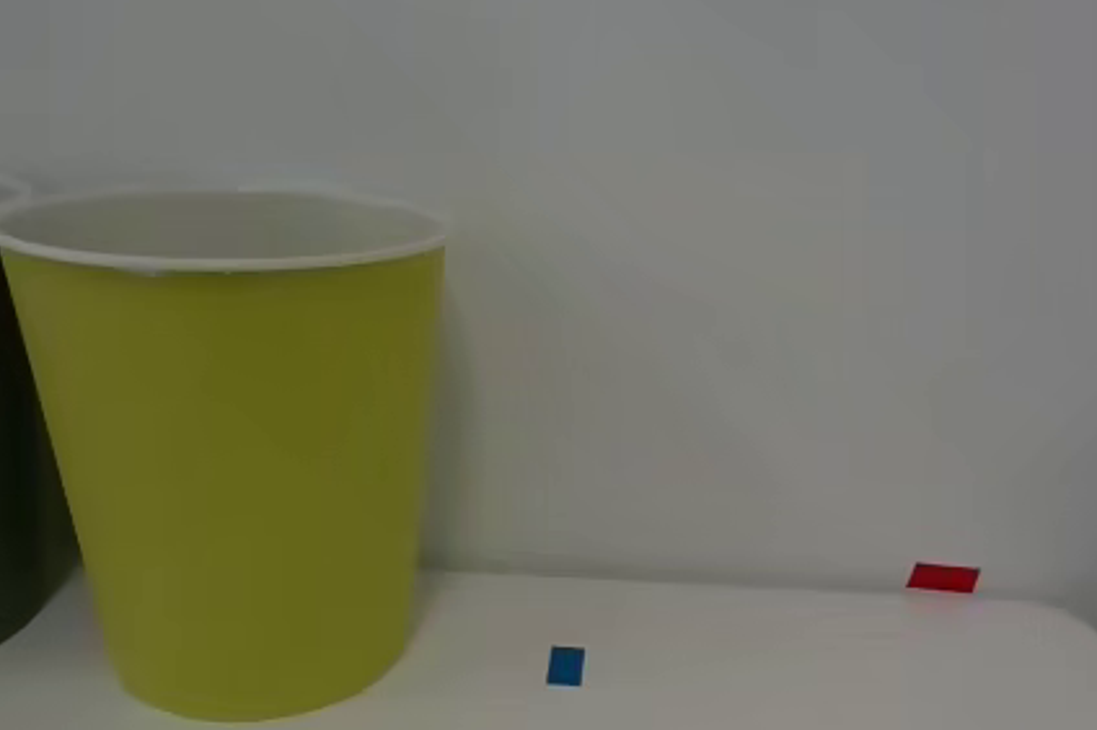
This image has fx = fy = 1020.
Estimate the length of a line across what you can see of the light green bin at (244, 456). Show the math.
True span ≈ 28.2 cm
Edges: (217, 192), (217, 720)
Apparent span = 720 − 192 = 528 px
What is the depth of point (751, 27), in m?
0.503
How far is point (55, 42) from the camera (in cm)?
55.7
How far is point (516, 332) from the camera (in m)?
0.588
